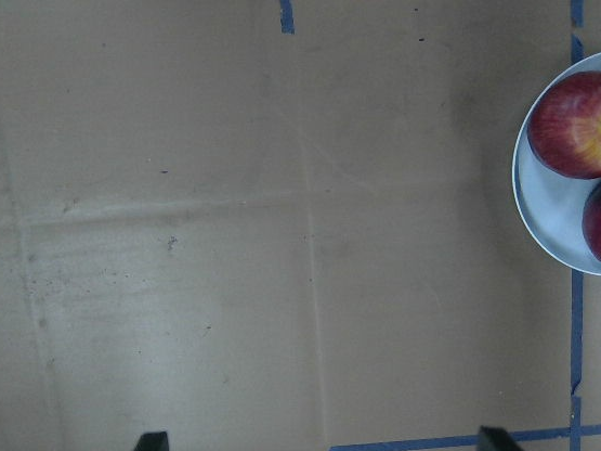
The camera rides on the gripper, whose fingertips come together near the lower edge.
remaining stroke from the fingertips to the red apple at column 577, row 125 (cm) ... 21
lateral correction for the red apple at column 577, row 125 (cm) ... 20 right
